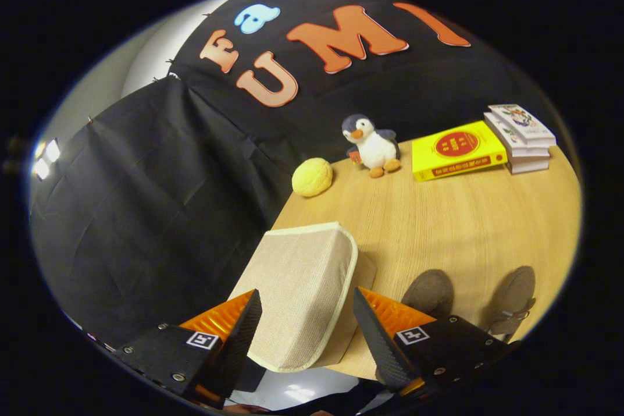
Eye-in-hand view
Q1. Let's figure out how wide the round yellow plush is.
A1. 0.164 m

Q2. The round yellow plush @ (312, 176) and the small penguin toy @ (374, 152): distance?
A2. 0.240 m

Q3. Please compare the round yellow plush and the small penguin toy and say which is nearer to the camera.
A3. the small penguin toy

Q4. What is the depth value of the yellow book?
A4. 0.349 m

